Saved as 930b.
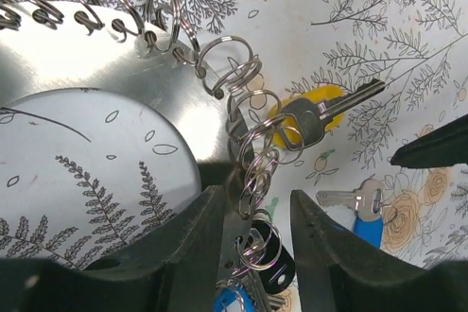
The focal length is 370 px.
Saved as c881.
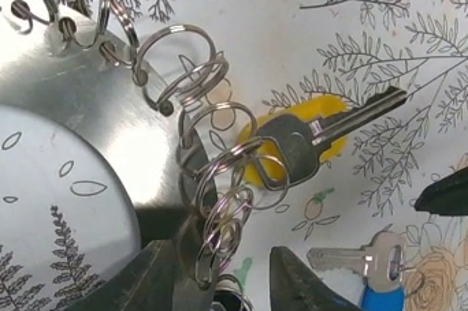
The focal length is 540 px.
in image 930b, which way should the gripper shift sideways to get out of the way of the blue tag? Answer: left
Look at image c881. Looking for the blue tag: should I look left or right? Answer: right
